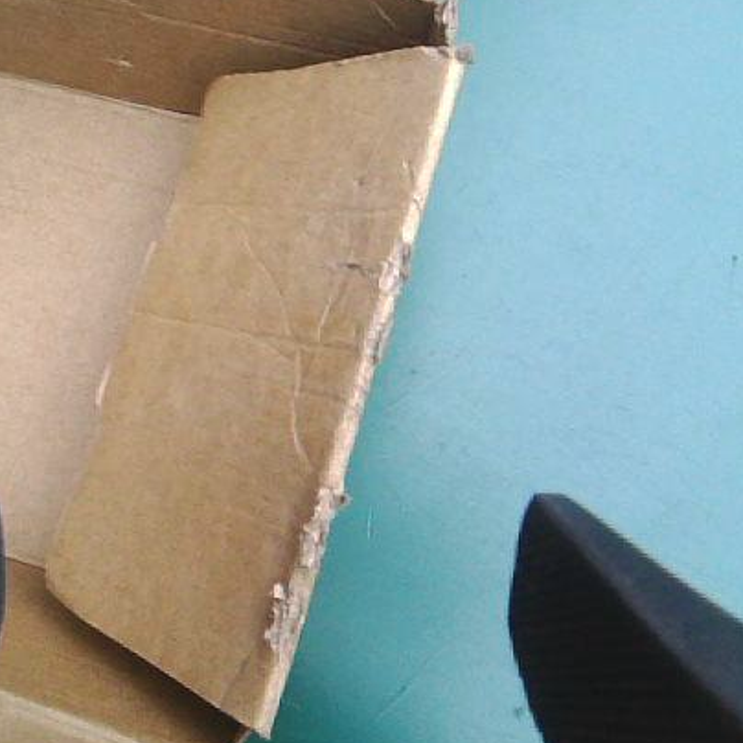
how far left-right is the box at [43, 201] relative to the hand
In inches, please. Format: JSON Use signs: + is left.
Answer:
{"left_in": 3.2}
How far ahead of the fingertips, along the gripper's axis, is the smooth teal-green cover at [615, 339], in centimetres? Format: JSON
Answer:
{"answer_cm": 20.0}
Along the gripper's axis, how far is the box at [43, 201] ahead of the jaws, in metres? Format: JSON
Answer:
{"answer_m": 0.237}
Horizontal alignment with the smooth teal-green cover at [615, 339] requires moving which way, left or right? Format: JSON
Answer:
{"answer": "right"}
